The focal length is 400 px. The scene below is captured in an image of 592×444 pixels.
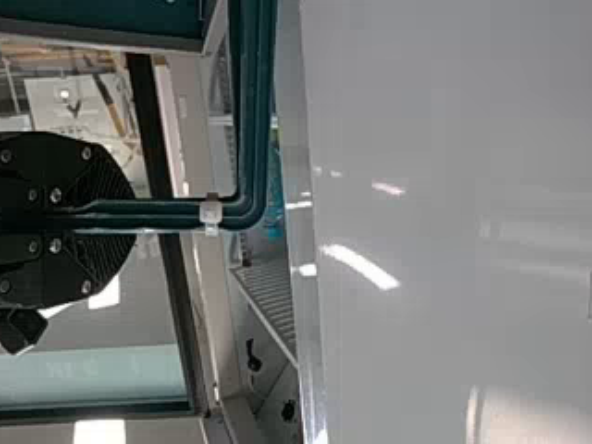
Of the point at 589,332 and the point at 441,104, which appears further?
the point at 589,332

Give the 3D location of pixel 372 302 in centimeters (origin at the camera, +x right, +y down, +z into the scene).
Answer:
(5.1, 5.4, 27.4)

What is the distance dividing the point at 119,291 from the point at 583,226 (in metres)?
0.833

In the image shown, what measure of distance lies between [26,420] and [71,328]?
27.0cm

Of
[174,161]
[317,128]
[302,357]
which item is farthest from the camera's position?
[174,161]

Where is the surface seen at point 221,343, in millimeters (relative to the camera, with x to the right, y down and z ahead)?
(-170, 274, 895)

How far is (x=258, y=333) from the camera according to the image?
33.66 inches

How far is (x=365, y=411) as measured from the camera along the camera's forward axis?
29.8 cm

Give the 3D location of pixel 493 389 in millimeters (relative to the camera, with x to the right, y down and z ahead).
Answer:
(158, 136, 337)

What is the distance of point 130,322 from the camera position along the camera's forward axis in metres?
0.887

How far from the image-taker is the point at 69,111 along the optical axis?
0.758 m

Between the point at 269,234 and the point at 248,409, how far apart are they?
431mm

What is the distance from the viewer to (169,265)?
831 millimetres

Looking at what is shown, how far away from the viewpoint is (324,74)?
0.224 m

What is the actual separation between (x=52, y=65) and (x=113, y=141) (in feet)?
0.590

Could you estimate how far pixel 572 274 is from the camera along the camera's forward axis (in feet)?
1.093

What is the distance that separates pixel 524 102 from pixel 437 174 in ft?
0.253

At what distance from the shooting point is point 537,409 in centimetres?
36.3

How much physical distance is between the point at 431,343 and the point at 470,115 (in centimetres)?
16.1

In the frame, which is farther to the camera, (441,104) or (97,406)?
(97,406)

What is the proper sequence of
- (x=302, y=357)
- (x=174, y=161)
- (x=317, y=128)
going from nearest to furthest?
(x=317, y=128) → (x=302, y=357) → (x=174, y=161)

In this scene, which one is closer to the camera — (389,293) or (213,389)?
(389,293)

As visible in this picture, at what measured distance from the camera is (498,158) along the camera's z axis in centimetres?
28.0
